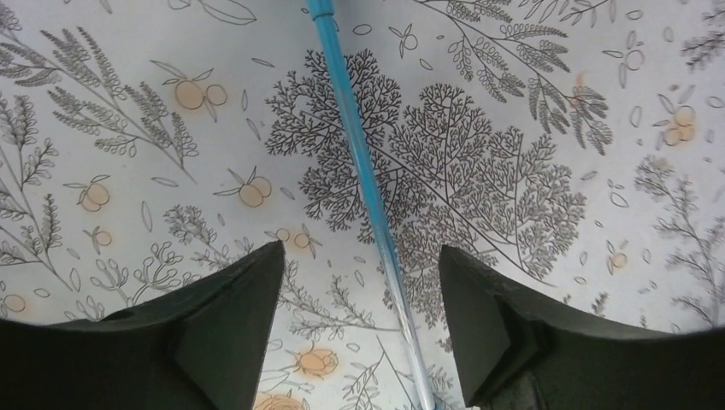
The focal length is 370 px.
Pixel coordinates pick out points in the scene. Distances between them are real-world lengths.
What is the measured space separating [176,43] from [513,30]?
0.444 feet

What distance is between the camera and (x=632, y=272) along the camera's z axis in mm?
185

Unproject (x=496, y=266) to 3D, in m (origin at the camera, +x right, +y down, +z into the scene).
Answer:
(0.064, 0.028, 0.179)

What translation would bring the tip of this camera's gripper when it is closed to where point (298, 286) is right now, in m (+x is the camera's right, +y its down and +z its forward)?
(-0.029, 0.018, 0.026)

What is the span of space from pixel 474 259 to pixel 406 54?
86mm

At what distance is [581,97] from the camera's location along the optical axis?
0.16 m

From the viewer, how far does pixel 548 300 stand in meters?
0.09

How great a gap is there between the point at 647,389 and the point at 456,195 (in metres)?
0.12

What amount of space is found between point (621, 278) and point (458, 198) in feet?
0.32

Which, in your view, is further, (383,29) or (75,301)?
(75,301)

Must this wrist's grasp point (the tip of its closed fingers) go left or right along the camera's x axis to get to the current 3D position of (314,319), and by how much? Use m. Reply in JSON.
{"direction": "left", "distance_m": 0.023}

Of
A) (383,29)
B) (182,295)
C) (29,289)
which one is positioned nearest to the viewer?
(182,295)

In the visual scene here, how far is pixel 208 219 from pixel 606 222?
18.8 centimetres

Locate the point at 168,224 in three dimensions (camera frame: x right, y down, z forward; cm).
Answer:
(-8.7, 0.7, 16.3)

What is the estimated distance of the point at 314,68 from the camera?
0.489ft

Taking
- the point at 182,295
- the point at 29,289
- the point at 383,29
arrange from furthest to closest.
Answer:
the point at 29,289, the point at 383,29, the point at 182,295

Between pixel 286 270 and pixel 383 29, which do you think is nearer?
pixel 383 29

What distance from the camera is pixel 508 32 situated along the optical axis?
0.15m

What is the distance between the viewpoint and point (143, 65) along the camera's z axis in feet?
0.47

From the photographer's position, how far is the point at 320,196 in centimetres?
16.4

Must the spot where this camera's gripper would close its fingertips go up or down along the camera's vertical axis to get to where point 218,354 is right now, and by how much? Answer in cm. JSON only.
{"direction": "down", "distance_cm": 1.9}

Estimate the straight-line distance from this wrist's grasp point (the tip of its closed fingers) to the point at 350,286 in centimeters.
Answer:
3.4

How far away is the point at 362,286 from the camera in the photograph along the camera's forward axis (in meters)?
0.18

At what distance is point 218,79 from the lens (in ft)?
0.48

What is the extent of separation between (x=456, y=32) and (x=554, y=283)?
0.13 meters

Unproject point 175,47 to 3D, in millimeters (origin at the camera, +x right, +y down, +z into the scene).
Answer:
(-74, -64, 144)
